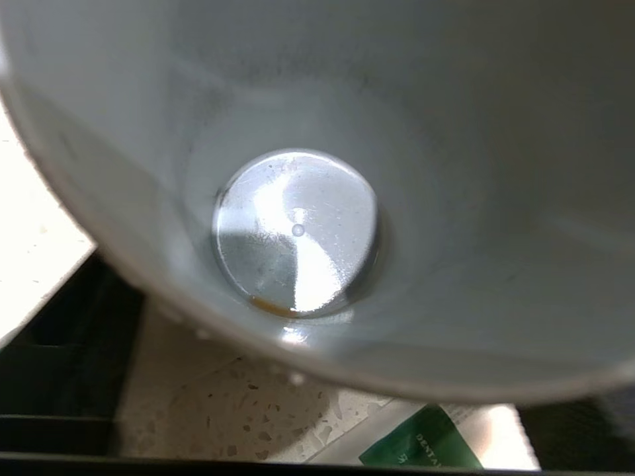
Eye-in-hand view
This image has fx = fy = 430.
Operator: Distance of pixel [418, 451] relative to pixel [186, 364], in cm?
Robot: 7.2 centimeters
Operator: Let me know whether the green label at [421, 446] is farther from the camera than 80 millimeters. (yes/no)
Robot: Yes
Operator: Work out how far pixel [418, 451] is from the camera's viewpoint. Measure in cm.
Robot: 12.1 centimeters
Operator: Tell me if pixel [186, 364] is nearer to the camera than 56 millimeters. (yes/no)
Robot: No
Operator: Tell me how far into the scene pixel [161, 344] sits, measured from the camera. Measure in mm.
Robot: 129 millimeters
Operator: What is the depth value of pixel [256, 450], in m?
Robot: 0.126 meters
